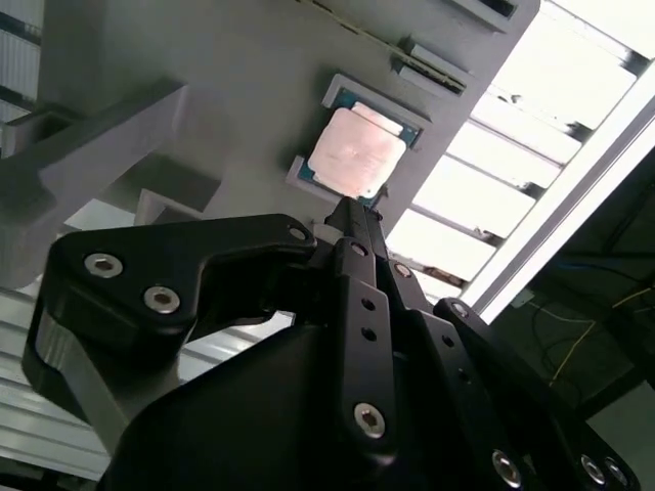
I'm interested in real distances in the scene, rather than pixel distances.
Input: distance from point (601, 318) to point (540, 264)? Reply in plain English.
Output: roughly 128.9cm
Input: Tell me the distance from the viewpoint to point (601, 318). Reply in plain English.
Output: The depth is 129.9cm.
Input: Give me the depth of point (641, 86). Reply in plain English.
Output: 21.3cm from the camera.
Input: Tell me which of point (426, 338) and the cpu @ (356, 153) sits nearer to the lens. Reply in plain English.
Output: Point (426, 338), by the look of it.
